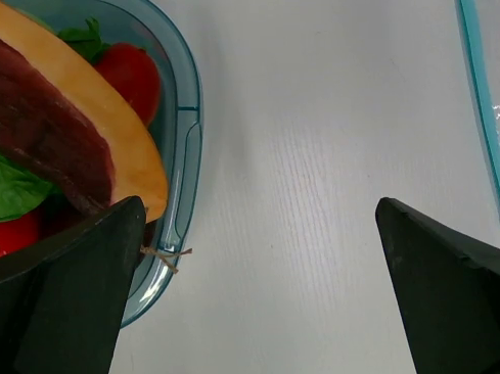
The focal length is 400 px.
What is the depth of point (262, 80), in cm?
35.5
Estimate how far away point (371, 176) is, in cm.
37.1
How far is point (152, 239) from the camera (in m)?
0.276
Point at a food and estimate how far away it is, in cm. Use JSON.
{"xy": [13, 82], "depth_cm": 24.9}
